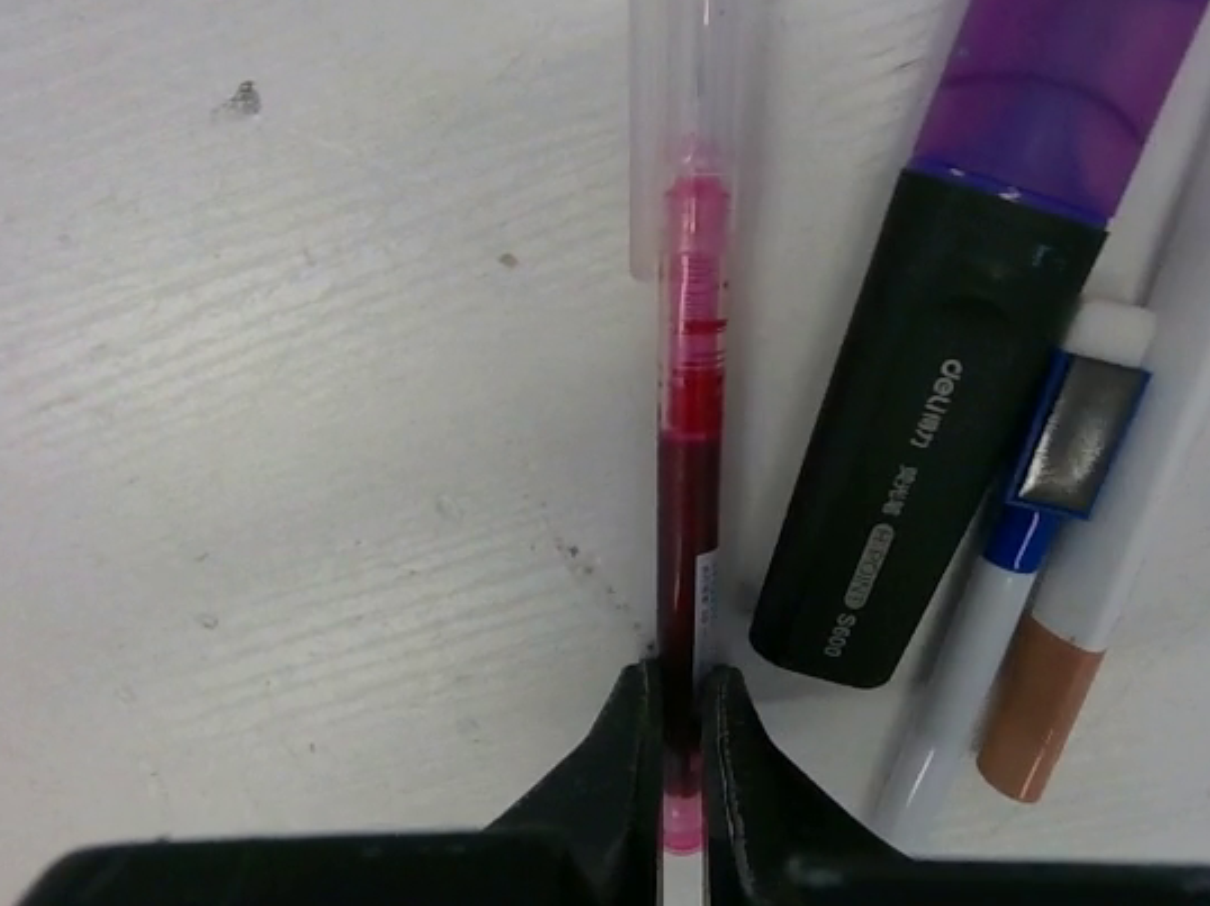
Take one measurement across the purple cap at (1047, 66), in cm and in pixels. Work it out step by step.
Real size ≈ 2.5 cm
Edge pixels: (960, 34), (1158, 109)
Size in the image = √((1158 - 960)² + (109 - 34)²) = 212 px
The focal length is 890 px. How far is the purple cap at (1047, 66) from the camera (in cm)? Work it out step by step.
Depth = focal length · real size / size in the image = 890 · 2.5 / 212 = 10.5 cm
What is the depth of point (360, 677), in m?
0.154
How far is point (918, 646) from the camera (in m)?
0.147
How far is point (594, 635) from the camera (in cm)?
14.9
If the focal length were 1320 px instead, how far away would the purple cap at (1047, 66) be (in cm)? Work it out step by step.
Depth = focal length · real size / size in the image = 1320 · 2.5 / 212 = 15.6 cm
